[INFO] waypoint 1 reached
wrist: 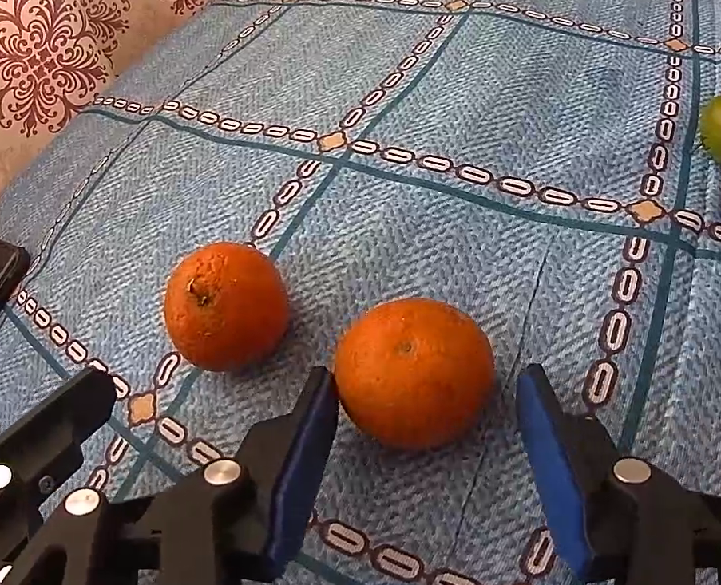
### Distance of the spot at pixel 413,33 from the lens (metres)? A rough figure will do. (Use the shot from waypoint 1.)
0.24 metres

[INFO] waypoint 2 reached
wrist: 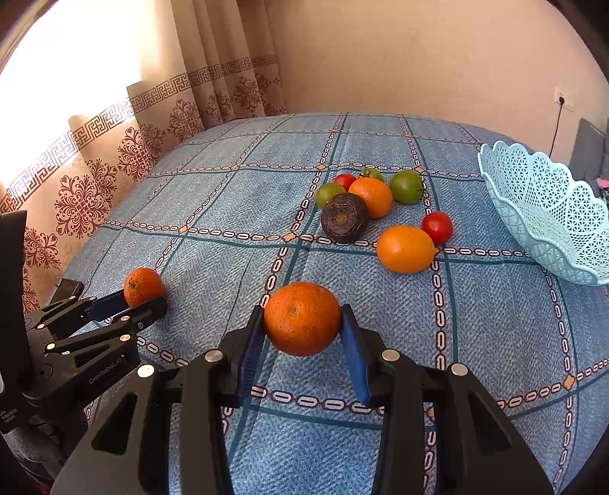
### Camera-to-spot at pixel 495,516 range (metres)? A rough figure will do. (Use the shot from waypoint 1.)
0.11 metres

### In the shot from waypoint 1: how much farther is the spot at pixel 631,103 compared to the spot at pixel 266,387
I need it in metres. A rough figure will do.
0.03 metres

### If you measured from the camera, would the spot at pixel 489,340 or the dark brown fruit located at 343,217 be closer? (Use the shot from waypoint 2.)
the spot at pixel 489,340

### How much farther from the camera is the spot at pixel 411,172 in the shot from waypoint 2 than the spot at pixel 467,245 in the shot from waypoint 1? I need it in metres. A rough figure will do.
0.05 metres

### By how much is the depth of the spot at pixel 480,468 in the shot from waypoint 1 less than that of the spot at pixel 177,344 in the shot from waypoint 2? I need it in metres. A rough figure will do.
0.03 metres

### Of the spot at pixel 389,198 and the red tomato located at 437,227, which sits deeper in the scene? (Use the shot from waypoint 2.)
the spot at pixel 389,198

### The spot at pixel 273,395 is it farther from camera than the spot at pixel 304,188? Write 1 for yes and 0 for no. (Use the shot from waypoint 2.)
0

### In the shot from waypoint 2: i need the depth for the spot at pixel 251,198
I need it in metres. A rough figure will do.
0.26 metres

